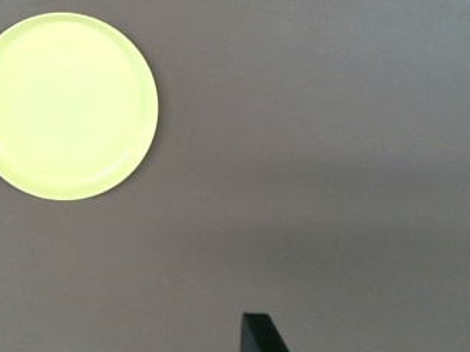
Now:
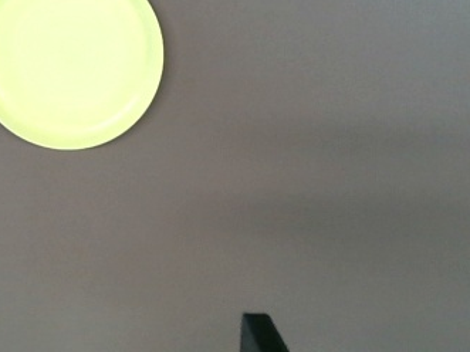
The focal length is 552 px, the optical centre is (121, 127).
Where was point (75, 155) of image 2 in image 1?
[71, 205]
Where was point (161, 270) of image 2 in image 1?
[153, 321]
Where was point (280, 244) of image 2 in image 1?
[271, 296]
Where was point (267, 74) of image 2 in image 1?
[258, 128]
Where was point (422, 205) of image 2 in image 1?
[410, 257]
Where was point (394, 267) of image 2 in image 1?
[383, 319]
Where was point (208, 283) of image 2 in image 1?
[200, 334]
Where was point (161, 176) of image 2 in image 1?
[154, 227]
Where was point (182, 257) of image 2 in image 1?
[174, 308]
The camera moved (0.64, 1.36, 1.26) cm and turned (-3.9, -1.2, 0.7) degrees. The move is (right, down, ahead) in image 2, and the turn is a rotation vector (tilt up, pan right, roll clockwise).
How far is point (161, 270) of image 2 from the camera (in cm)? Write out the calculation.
In image 1: (153, 321)
Lens distortion: small
Without the rotation = (153, 321) rotated by (3.9, 1.2, -0.7) degrees = (166, 279)
Shift in y = 279 - 270 = 9 px, too small to triangulate
Depth by eye ~ 57.0 cm
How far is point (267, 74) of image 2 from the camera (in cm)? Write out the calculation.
In image 1: (258, 128)
Lens distortion: small
Without the rotation = (258, 128) rotated by (3.9, 1.2, -0.7) degrees = (270, 89)
Shift in y = 89 - 74 = 15 px
Pixels from centre = 89 - 127 = -38 px
Depth = (focal length * move down - pixels from centre * move ahead) / shift = (552 * 1.36 - (-38) * 1.26) / 15 = (750.72 - (-47.88)) / 15 = 798.6 / 15 = 53.2 cm
